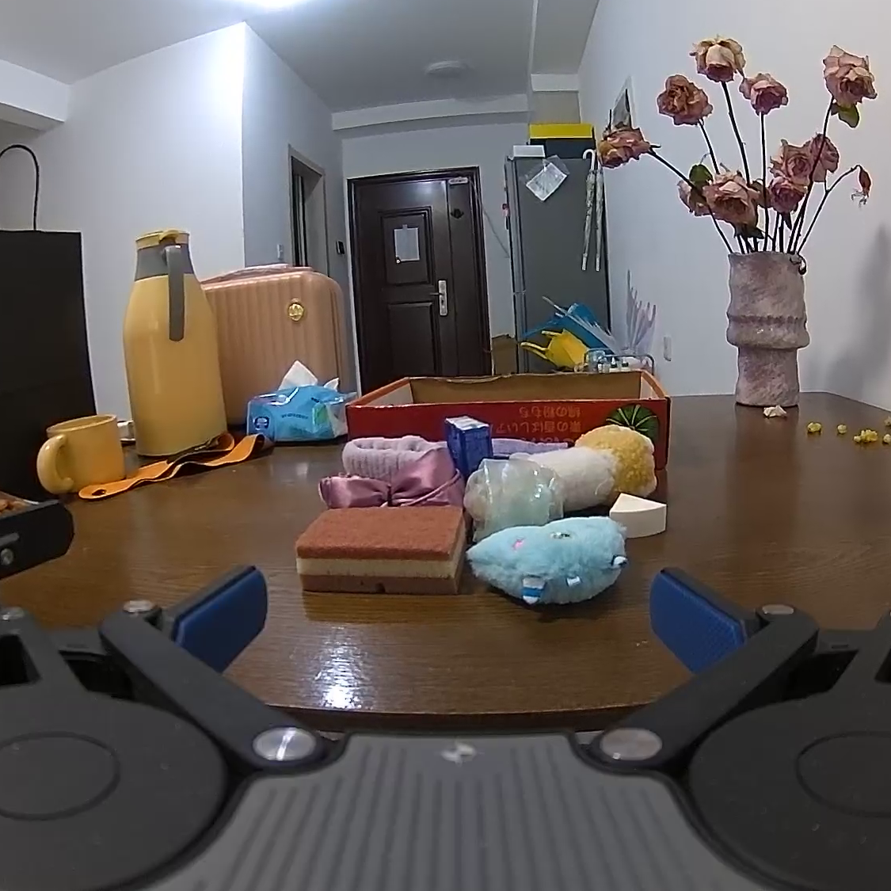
Which side of the yellow plush at (628, 446) would you tap to send it away from the middle of the picture, right or left? Answer: left
If this photo were flipped horizontally, which side would the yellow plush at (628, 446) be on, left or right? Answer: left
